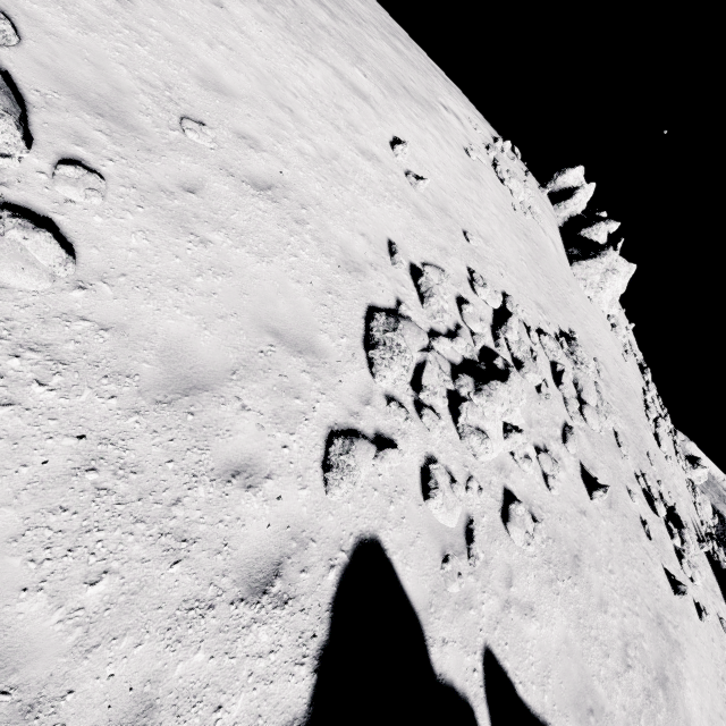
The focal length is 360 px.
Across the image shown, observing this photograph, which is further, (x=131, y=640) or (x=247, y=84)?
(x=247, y=84)

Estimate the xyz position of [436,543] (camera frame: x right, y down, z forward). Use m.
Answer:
(1.13, 2.79, 5.60)

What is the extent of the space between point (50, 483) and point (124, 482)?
20.5 inches

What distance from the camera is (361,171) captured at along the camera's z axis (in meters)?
9.17

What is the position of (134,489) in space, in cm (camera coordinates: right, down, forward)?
(-211, 117, 335)

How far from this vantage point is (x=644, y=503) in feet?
46.6

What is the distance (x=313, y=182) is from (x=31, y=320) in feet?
19.1

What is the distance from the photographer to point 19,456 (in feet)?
9.68

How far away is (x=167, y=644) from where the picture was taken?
3.05 metres

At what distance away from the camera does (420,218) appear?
10297mm

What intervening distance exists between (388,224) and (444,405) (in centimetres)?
474

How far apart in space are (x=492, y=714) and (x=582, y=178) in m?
29.4

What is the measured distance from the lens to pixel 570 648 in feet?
22.5

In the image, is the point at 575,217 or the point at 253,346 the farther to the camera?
the point at 575,217

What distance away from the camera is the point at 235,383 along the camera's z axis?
14.7ft

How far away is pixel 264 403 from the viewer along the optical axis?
4.63m

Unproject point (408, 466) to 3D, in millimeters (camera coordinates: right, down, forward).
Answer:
(747, 1688, 5902)

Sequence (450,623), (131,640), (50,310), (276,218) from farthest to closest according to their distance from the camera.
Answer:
(276,218)
(450,623)
(50,310)
(131,640)

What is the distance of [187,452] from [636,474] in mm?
17738

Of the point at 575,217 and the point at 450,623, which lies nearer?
the point at 450,623

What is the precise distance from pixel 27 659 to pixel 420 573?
166 inches

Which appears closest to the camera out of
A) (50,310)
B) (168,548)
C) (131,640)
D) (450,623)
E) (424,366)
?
(131,640)

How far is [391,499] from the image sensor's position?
5.37m
